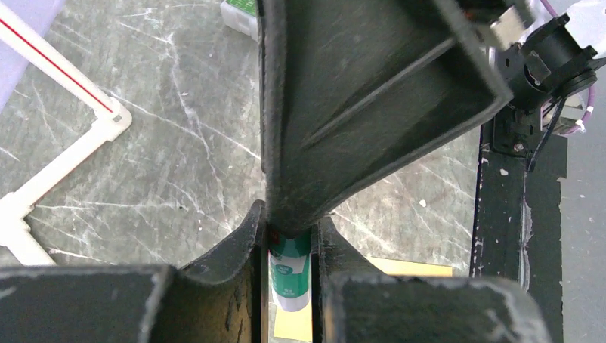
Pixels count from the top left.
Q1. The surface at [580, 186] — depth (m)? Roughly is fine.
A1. 0.46

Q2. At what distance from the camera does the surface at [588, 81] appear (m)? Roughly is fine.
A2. 0.37

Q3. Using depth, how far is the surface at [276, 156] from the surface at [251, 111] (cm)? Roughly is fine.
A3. 41

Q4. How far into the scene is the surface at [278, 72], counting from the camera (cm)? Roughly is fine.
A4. 8

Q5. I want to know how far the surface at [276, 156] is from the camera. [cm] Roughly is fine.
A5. 10

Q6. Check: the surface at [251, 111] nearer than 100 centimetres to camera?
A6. yes

